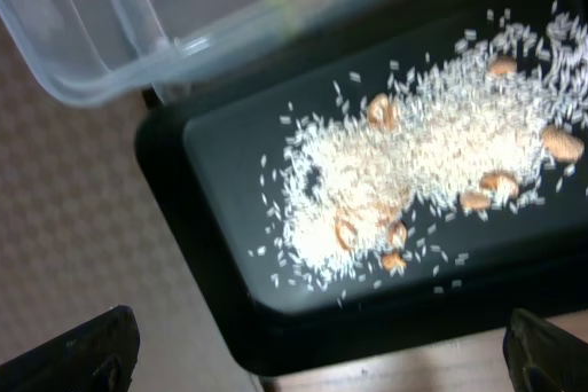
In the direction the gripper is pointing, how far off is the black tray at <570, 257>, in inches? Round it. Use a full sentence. Looking down the gripper's axis, the fingertips are behind the black tray at <570, 257> by 5 in.
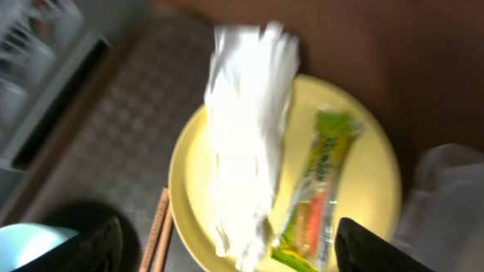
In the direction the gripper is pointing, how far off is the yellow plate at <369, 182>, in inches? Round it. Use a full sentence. Looking down the gripper's axis, the fingertips are behind the yellow plate at <369, 182> by 5 in.
